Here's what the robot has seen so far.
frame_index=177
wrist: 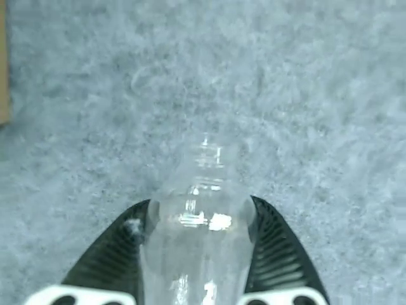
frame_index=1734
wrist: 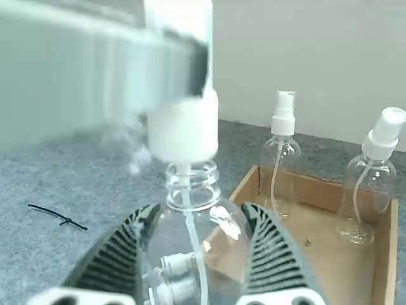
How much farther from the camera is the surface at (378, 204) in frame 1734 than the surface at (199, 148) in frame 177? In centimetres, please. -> 13.8
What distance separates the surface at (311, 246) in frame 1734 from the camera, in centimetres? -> 29.5
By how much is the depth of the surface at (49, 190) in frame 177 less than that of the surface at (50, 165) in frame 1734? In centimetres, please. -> 32.6
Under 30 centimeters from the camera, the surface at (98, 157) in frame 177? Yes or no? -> Yes.
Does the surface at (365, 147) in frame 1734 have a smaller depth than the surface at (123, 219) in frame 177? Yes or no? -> No.
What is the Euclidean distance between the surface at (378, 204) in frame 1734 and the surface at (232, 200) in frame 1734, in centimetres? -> 13.9
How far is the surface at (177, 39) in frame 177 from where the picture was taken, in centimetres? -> 12.4
